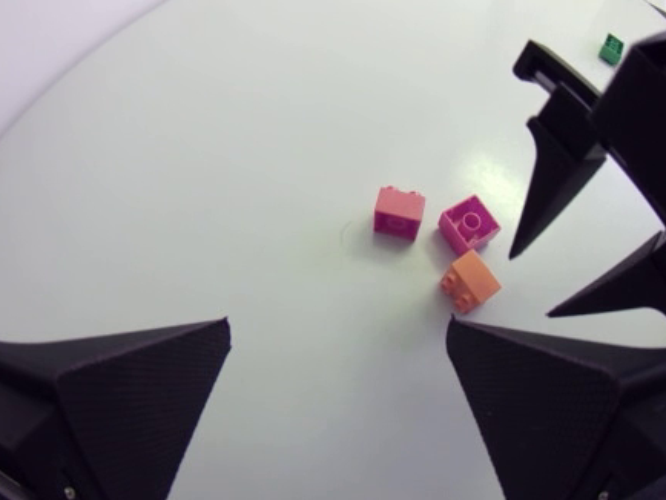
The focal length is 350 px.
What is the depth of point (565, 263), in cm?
23.0
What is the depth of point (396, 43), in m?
0.344
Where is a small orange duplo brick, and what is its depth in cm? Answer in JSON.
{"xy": [468, 284], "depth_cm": 19.9}
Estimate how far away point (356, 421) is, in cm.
20.1
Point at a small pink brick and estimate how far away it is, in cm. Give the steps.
Pixel: (401, 204)
Opposite edges: (376, 207), (421, 218)
Apparent span = sqrt((421 - 376)**2 + (218 - 207)**2) = 46 px
Physical span ~ 3.0 cm
Distance from the camera = focal length * physical span / apparent span = 350 * 3.0 / 46 = 22.8 cm
